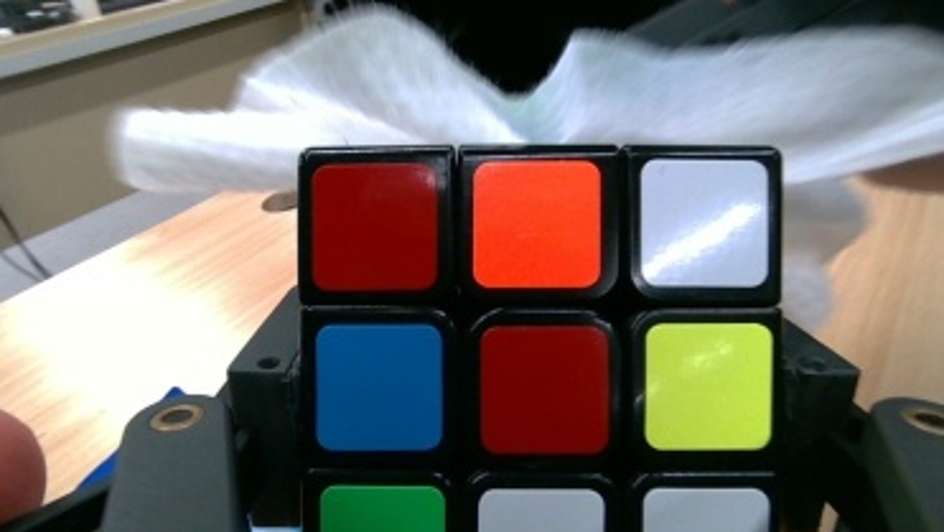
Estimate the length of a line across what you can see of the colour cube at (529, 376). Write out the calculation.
Physical size ~ 6.1 cm
Edge pixels: (301, 376), (777, 376)
Size in the image = 777 - 301 = 476 px
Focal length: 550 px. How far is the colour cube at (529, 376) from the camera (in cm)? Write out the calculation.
Distance = focal length * physical size / size in the image = 550 * 6.1 / 476 = 7.0 cm
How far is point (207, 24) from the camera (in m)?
1.46
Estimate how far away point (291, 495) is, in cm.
7.7
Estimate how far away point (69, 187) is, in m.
1.32
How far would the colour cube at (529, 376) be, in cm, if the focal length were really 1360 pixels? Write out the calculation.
Distance = focal length * physical size / size in the image = 1360 * 6.1 / 476 = 17.4 cm
